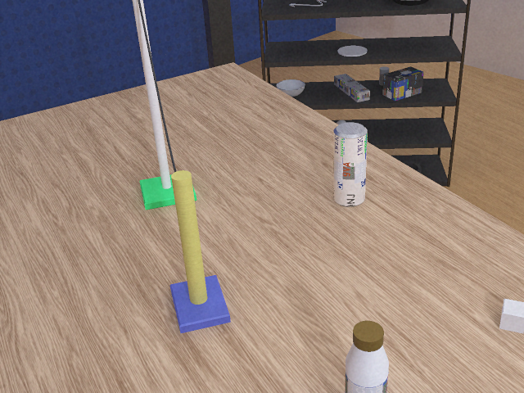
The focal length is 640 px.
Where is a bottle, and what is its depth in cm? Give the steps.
Location: (367, 360)
Edge pixels: (346, 356), (387, 357)
Span in pixels = √((387 − 346)² + (357 − 356)²) = 41 px
Real span ≈ 4.0 cm
Depth = focal length × real span / span in pixels = 640 × 4.0 / 41 = 62.4 cm
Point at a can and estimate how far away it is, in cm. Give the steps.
Location: (350, 164)
Edge pixels: (350, 122), (350, 206)
Span in pixels = 206 − 122 = 84 px
Real span ≈ 13.9 cm
Depth = focal length × real span / span in pixels = 640 × 13.9 / 84 = 105.9 cm
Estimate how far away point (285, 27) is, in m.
3.675
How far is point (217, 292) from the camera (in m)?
0.880
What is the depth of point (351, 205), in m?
1.063
